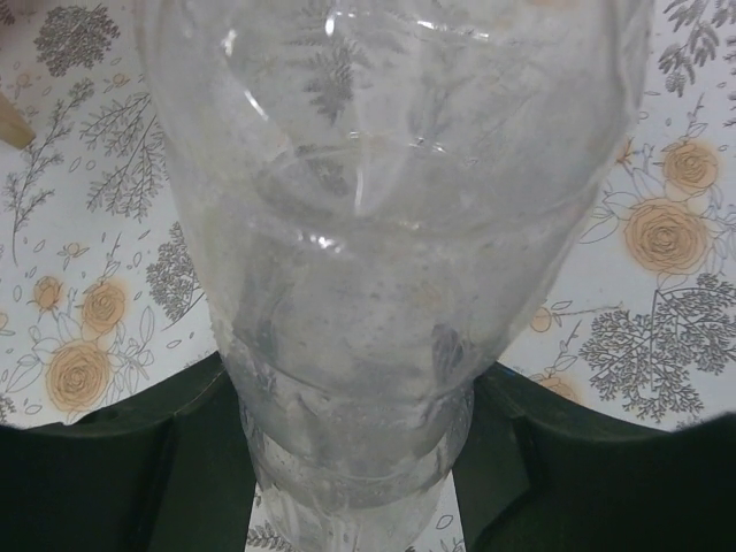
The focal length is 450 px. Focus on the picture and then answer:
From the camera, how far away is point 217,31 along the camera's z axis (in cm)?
26.7

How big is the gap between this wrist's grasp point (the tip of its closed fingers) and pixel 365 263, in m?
0.09

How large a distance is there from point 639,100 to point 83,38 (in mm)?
356

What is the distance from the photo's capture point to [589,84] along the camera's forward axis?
0.25 meters

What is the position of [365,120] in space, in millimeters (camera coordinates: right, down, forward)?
(4, -90, 254)

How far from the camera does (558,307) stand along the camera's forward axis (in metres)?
0.23

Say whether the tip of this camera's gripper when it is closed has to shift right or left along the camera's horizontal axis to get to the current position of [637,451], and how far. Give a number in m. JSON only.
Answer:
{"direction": "right", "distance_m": 0.028}

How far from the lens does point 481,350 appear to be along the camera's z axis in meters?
0.23

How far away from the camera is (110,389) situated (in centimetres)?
24.9

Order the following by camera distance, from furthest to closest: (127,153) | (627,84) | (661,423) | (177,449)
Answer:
(127,153) → (627,84) → (661,423) → (177,449)

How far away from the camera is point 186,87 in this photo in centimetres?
26.7

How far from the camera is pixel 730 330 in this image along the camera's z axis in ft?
0.71

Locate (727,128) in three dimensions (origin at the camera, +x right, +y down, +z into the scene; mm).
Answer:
(196, -81, 237)

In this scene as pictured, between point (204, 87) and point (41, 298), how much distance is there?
0.16 metres

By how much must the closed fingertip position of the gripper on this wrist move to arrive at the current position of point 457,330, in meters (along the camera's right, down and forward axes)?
(0.052, 0.008, 0.084)

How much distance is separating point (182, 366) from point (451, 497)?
0.510 feet

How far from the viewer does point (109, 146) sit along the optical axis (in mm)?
284

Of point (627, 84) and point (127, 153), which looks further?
point (127, 153)

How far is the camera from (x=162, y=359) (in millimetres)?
248

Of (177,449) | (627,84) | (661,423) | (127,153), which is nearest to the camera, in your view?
(177,449)

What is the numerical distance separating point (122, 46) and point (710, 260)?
0.37m

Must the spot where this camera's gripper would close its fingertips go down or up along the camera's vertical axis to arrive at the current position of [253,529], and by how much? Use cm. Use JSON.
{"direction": "down", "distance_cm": 10.6}

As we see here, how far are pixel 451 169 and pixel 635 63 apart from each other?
0.403ft

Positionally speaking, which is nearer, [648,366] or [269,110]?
[648,366]

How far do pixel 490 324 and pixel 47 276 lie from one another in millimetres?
260

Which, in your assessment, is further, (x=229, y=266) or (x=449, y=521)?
(x=229, y=266)

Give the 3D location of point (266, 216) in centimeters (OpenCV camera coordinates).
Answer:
(-5.1, -3.5, 24.7)
